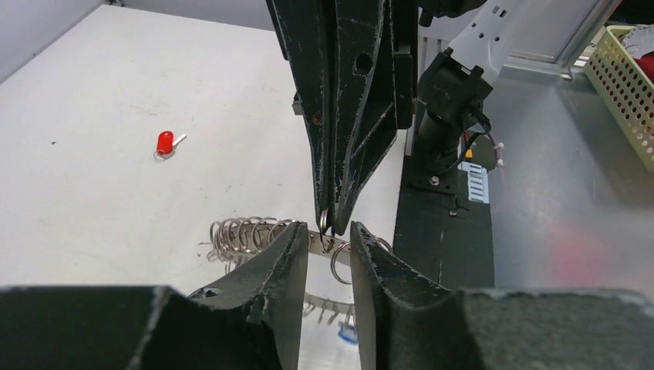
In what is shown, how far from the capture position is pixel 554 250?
1.439ft

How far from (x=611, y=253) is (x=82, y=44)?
94.4 cm

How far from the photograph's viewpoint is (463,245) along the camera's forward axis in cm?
43.4

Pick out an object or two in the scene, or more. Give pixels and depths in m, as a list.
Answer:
- basket (625,77): 0.561 m
- blue tag (347,331): 0.366 m

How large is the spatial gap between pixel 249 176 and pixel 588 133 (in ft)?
1.87

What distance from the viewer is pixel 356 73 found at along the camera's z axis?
14.6 centimetres

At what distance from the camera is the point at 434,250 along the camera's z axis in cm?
42.8

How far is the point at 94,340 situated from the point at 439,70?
45.2 cm

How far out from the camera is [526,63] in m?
0.67

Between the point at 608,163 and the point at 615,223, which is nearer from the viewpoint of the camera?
the point at 615,223

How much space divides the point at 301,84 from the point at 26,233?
1.504ft

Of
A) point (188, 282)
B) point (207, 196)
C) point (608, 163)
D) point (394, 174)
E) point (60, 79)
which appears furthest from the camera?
point (60, 79)

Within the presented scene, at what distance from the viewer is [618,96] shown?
57.6cm

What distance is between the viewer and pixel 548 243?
44.4cm

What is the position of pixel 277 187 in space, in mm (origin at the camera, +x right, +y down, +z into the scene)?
(-75, -1, 470)

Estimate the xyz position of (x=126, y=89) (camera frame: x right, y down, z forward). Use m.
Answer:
(-0.350, -0.169, 0.568)

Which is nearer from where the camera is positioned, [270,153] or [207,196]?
[207,196]

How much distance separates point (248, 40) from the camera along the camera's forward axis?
66.9 cm
